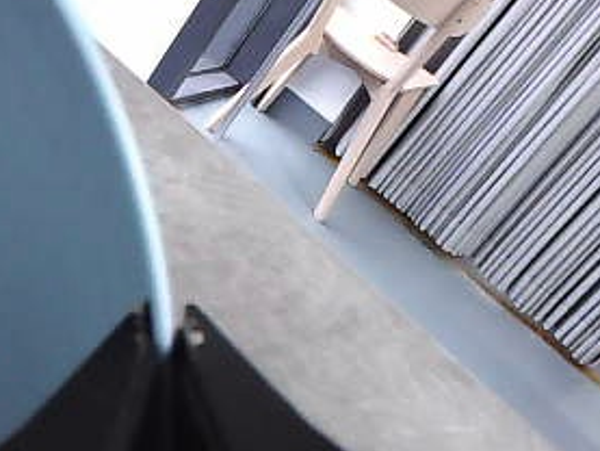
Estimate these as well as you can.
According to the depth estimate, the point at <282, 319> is 0.73 metres from the camera.
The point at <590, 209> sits 3.40 metres from the camera.
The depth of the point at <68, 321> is 0.15 metres.
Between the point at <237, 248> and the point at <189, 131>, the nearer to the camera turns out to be the point at <237, 248>.
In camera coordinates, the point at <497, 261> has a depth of 3.51 metres.
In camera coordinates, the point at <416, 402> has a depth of 0.76 metres.
